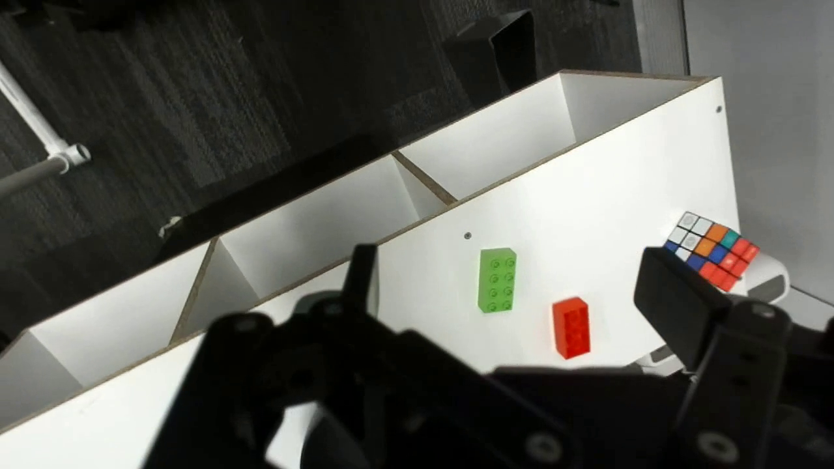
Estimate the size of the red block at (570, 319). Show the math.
True span ≈ 6.5 cm
Edge pixels: (569, 299), (573, 356)
Apparent span = √((573 − 569)² + (356 − 299)²) = 57 px
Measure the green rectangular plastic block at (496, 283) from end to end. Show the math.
True span ≈ 6.8 cm
Edge pixels: (495, 311), (498, 248)
Apparent span = √((498 − 495)² + (311 − 248)²) = 63 px
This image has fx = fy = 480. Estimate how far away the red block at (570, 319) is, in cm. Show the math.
Distance = focal length × true span / apparent span = 480 × 6.5 / 57 = 54.7 cm
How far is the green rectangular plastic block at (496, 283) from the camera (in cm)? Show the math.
Distance = focal length × true span / apparent span = 480 × 6.8 / 63 = 51.8 cm
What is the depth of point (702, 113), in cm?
49.8
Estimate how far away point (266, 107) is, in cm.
115.9
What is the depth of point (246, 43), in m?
1.108
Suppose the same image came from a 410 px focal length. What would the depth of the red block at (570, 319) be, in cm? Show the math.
Distance = focal length × true span / apparent span = 410 × 6.5 / 57 = 46.8 cm
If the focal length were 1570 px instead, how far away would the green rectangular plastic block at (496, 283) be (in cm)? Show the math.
Distance = focal length × true span / apparent span = 1570 × 6.8 / 63 = 169.5 cm
